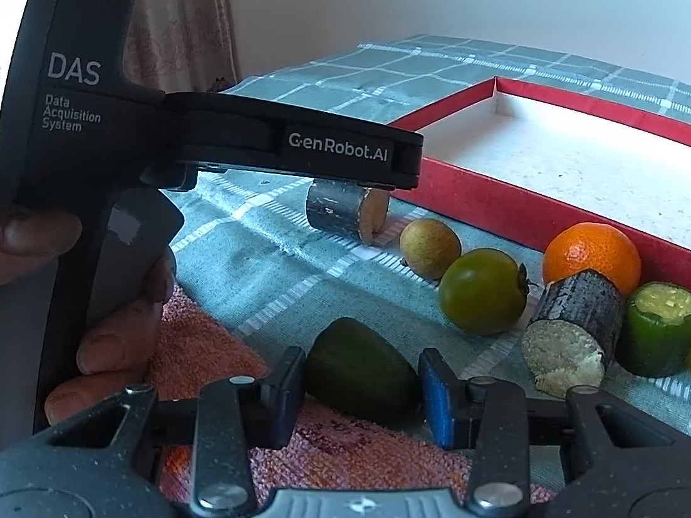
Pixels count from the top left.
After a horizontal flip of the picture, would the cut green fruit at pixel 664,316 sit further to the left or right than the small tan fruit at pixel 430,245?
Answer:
left
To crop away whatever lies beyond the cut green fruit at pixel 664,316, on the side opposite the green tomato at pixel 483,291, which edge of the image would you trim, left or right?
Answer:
right
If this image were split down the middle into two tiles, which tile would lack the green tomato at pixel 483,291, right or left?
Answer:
left
